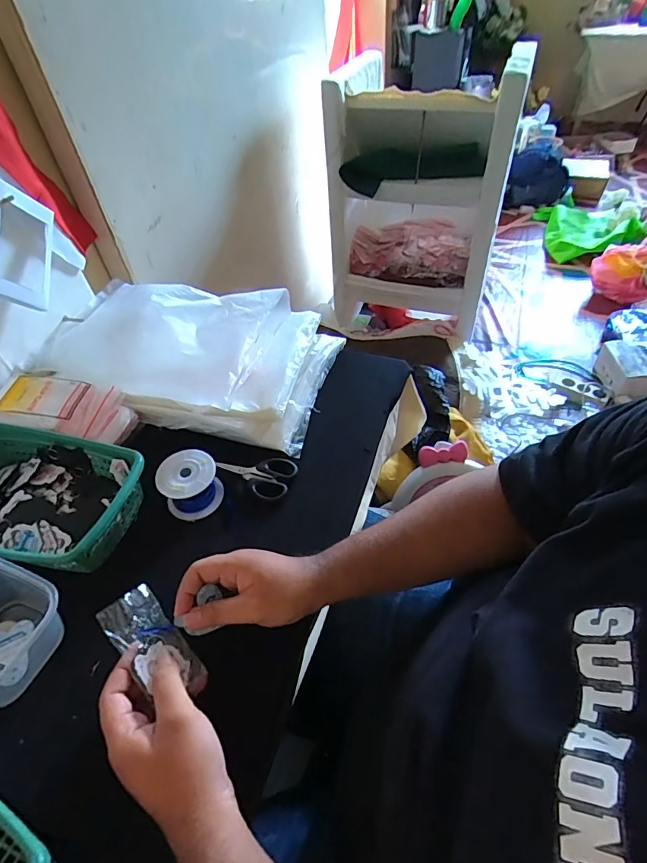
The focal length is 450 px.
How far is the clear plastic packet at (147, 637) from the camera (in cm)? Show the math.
Edge pixels: (125, 593), (195, 695)
Physical span ≈ 10.6 cm
Span in the image = √((195 − 125)² + (695 − 593)²) = 124 px
Distance = focal length × physical span ÷ span in the image = 450 × 10.6 ÷ 124 = 38.5 cm
